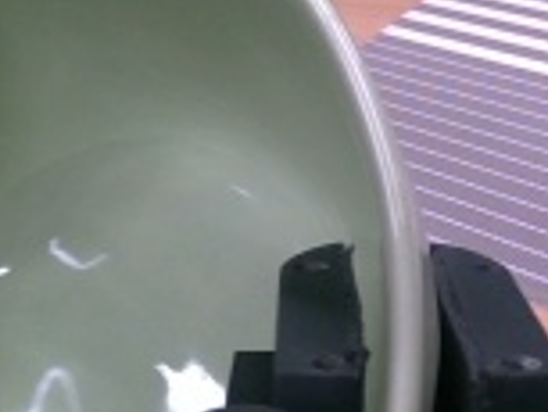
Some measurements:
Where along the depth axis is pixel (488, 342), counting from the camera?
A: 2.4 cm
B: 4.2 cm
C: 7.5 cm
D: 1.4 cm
C

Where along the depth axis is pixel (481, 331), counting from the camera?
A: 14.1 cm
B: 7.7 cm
B

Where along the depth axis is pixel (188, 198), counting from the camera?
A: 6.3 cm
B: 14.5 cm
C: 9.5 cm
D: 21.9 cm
B

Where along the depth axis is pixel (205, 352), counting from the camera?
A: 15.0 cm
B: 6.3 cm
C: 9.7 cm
A

